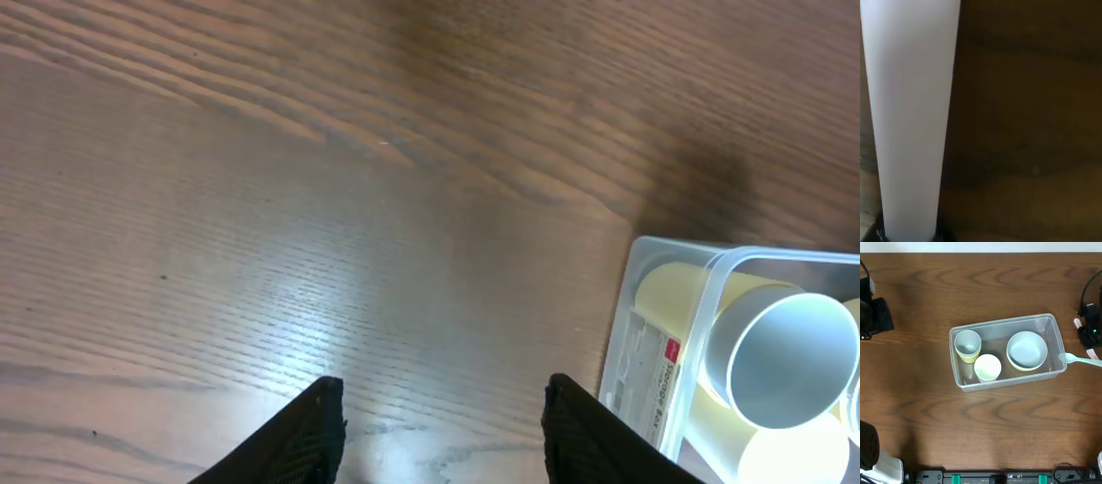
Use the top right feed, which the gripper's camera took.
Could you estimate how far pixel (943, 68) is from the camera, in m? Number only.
0.078

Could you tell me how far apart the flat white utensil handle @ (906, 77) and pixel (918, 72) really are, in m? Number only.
0.003

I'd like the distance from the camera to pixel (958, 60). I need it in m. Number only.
0.079

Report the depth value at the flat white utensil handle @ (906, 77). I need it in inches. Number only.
3.0

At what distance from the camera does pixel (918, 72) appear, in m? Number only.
0.077

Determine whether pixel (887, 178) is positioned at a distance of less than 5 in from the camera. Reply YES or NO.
YES

